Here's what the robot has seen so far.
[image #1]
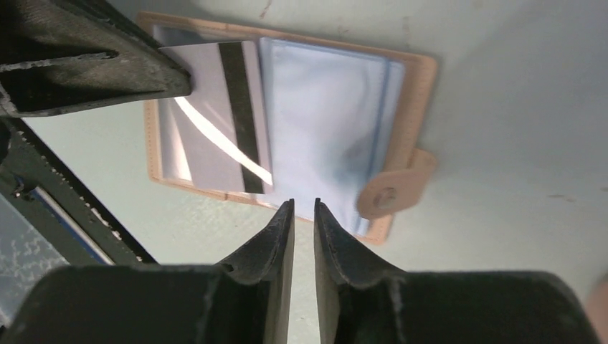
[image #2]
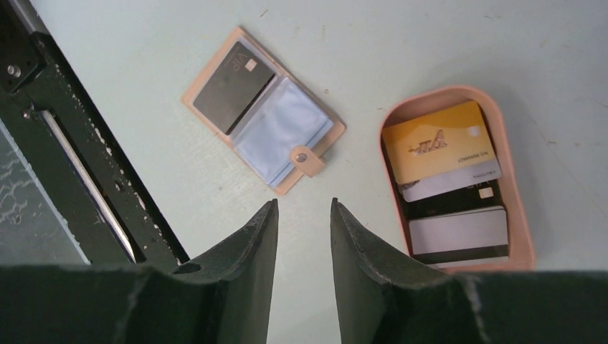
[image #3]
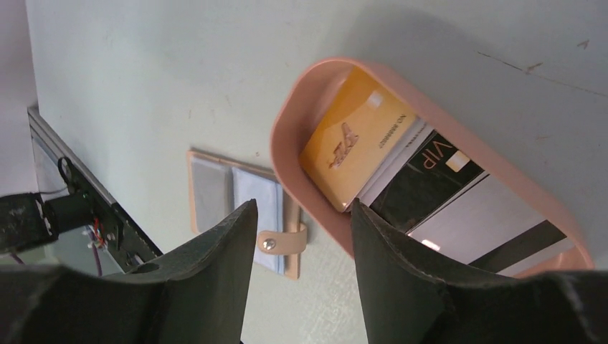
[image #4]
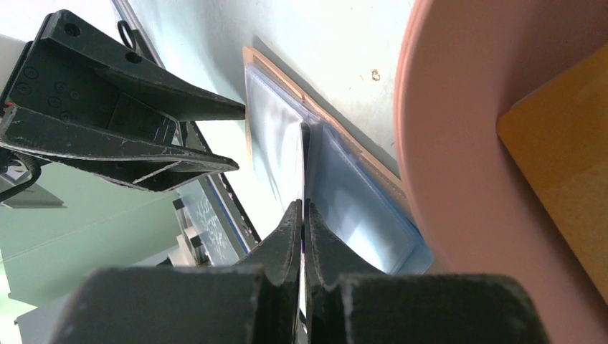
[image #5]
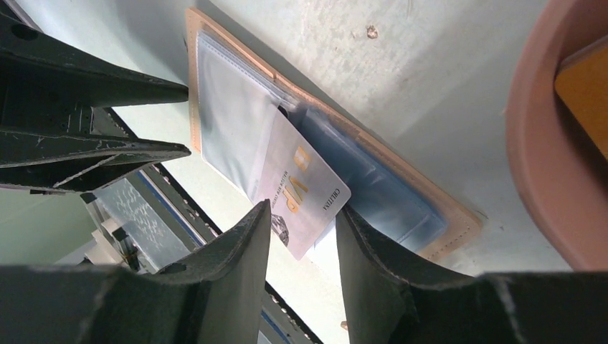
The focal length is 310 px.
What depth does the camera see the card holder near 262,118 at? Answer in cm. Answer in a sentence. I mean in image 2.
The distance from the camera to the card holder near 262,118 is 32.7cm.
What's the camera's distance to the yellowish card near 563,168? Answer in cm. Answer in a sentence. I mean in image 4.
The yellowish card near 563,168 has a depth from the camera of 5.4cm.
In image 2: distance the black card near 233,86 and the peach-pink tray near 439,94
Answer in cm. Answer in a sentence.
The direct distance between the black card near 233,86 and the peach-pink tray near 439,94 works out to 20.3cm.
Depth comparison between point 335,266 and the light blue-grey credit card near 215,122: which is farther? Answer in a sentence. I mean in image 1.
Between the light blue-grey credit card near 215,122 and point 335,266, the one that lies farther from the camera is the light blue-grey credit card near 215,122.
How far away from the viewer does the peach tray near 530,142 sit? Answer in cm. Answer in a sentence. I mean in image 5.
The peach tray near 530,142 appears at a camera distance of 5.0cm.
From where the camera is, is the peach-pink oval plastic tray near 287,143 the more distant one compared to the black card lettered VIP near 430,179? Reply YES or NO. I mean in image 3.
YES
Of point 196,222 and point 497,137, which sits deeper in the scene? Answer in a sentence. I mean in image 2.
Depth comparison of point 196,222 and point 497,137: the farther is point 196,222.
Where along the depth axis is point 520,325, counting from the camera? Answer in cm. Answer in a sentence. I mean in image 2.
From the lens, point 520,325 is about 3.0cm away.
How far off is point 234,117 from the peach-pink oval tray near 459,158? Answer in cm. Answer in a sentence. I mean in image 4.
The estimated distance from point 234,117 to the peach-pink oval tray near 459,158 is 18.2cm.
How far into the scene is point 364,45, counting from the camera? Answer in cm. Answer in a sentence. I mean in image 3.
Point 364,45 appears at a camera distance of 20.7cm.
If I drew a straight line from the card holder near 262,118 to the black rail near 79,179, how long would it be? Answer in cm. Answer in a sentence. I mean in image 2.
Between the card holder near 262,118 and the black rail near 79,179, the distance is 26.3cm.
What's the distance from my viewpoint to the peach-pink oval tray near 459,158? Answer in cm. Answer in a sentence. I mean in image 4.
The estimated depth of the peach-pink oval tray near 459,158 from the camera is 5.7cm.
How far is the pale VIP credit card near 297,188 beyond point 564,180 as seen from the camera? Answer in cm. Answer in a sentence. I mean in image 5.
The depth offset of the pale VIP credit card near 297,188 relative to point 564,180 is 9.3cm.
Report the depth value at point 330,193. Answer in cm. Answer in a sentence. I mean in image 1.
In camera coordinates, point 330,193 has a depth of 16.9cm.
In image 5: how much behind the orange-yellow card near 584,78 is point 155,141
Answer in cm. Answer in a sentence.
The difference in camera distance, point 155,141 minus the orange-yellow card near 584,78, is 11.5cm.
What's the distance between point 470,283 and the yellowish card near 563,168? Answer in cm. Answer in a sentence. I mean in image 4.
The yellowish card near 563,168 lies at a distance from point 470,283 of about 3.7cm.
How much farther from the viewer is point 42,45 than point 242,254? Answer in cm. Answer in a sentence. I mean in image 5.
Seen from the camera, point 42,45 lies further off than point 242,254 by about 6.7cm.
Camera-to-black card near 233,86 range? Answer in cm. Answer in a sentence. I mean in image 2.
The black card near 233,86 sits 32.7cm from the camera.
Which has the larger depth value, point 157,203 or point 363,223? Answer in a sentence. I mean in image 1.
Of point 157,203 and point 363,223, the more remote from the camera is point 157,203.
